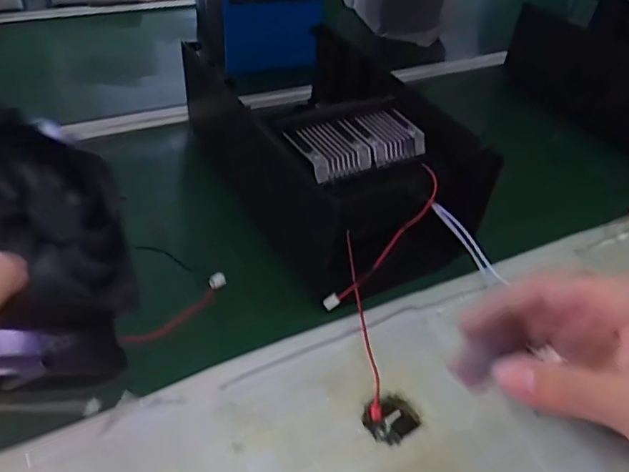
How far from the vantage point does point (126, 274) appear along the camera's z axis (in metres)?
0.37

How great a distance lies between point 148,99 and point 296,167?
3.043 ft

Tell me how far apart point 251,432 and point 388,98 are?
38.1 cm

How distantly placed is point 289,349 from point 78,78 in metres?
1.01

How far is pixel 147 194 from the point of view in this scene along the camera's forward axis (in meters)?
0.63

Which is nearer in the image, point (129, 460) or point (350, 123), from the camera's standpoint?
point (129, 460)

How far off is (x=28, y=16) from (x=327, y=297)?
91.0cm

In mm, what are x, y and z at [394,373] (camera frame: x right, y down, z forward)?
(68, 117, 460)

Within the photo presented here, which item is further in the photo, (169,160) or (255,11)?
(255,11)

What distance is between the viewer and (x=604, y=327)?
0.825 feet

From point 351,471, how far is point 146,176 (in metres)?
0.42

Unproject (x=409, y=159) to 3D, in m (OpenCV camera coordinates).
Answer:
(0.098, -0.079, 0.561)

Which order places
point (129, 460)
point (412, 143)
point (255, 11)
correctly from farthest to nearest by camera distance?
point (255, 11) → point (412, 143) → point (129, 460)

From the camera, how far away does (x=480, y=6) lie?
1.81 m

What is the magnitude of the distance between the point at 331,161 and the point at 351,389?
0.22 metres

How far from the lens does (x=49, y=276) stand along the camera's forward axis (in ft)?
1.09

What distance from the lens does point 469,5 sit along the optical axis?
5.972 ft

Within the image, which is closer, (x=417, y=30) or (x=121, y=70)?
(x=417, y=30)

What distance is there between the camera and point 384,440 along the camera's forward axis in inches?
16.40

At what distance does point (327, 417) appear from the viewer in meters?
0.43

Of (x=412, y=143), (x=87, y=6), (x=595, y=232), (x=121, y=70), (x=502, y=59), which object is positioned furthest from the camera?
(x=121, y=70)

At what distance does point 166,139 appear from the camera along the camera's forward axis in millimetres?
709

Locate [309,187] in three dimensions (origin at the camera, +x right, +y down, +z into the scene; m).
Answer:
(-0.004, -0.046, 0.509)
